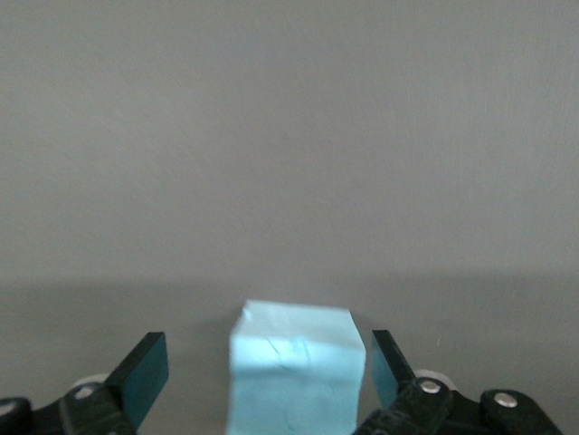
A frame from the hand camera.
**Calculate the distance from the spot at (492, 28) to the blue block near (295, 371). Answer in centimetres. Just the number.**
21.5

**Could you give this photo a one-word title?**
Reaching

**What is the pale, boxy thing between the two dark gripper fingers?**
A light blue block

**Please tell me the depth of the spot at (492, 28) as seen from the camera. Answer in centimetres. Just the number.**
19.8

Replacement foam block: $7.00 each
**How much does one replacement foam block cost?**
One replacement foam block costs $7.00.

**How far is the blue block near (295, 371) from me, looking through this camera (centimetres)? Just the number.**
16.6

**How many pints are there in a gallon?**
Eight pints

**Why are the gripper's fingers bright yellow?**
They aren't yellow; the gripper's fingers are black or dark, with a teal tint on their inner faces.

